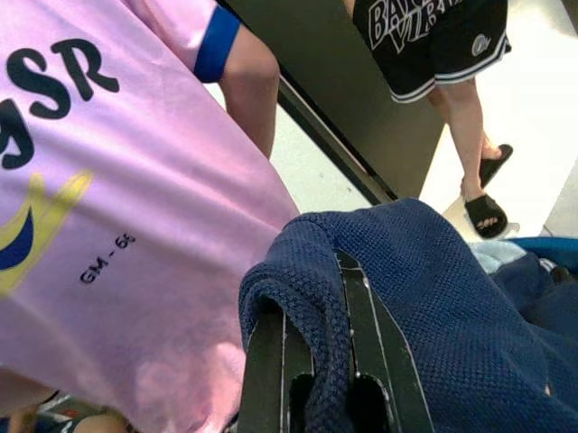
The surface at (364, 373) lies at roughly 63 mm from the camera.
The depth of the surface at (266, 220) exceeds that of the surface at (19, 292) by 134 mm.
In the real scene, the surface at (494, 397) and the surface at (114, 133) are separated by 330 mm, point to point.
The distance from the camera to the surface at (114, 133) comes out to 321 mm.
Seen from the camera, the surface at (494, 397) lies at a depth of 88 mm.
The distance from the camera to the surface at (129, 280) comes out to 351 mm.
